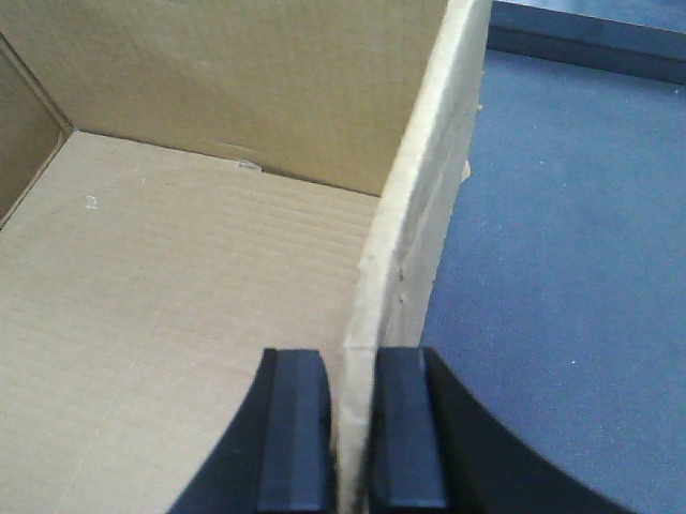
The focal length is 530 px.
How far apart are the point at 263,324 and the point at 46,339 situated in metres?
0.127

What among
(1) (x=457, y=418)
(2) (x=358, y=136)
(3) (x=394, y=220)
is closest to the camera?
(1) (x=457, y=418)

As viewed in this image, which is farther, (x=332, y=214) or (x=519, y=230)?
(x=519, y=230)

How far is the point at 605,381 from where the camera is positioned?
482 mm

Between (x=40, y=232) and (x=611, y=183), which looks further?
(x=611, y=183)

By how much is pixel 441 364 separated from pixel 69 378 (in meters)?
0.266

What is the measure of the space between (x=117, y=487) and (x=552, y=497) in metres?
0.258

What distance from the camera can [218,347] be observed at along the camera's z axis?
297mm

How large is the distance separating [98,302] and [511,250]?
1.334 feet

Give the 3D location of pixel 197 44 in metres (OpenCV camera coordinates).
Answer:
(-0.076, -0.104, 0.283)

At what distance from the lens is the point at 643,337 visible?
19.94 inches

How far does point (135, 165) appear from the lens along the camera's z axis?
15.15 inches

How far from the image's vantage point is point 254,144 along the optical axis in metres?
0.341

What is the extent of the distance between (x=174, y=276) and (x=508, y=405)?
1.026 ft

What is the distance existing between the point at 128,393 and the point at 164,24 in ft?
0.649

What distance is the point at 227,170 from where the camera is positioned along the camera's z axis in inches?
14.50

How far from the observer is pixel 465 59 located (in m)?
0.138

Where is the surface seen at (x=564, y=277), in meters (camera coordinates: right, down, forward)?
(0.233, 0.041, 0.553)

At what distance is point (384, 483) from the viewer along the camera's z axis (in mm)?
74

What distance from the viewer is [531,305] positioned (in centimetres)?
53.3

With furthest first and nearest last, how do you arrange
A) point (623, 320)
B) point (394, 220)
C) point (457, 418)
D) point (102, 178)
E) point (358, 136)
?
point (623, 320), point (102, 178), point (358, 136), point (394, 220), point (457, 418)

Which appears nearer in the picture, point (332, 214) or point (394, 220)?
point (394, 220)

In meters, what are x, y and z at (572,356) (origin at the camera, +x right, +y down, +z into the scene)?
(0.219, 0.111, 0.502)
